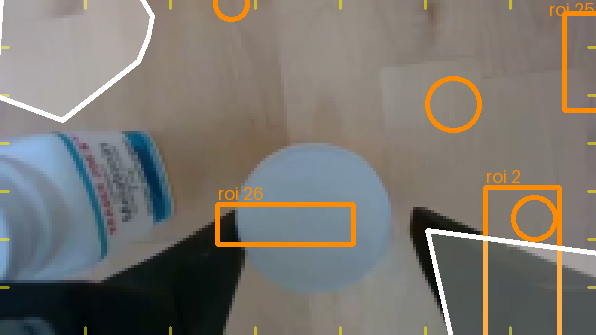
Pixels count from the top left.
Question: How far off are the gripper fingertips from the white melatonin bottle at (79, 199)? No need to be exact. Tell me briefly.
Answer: Roughly 8 cm.

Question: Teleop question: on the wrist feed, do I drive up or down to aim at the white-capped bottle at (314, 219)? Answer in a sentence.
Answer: I'd say up.

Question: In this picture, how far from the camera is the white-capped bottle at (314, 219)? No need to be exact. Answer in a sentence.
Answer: That's 9 cm.

